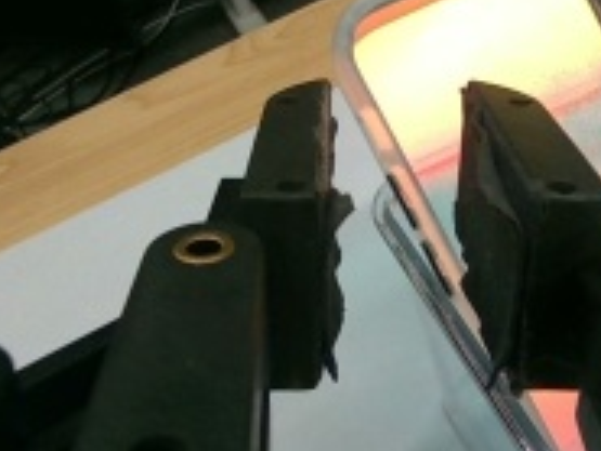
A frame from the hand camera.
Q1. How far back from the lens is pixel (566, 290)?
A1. 81 millimeters

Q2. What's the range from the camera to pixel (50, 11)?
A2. 1484 millimeters

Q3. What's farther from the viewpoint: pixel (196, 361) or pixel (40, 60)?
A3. pixel (40, 60)

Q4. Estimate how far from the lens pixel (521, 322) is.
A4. 85 millimeters

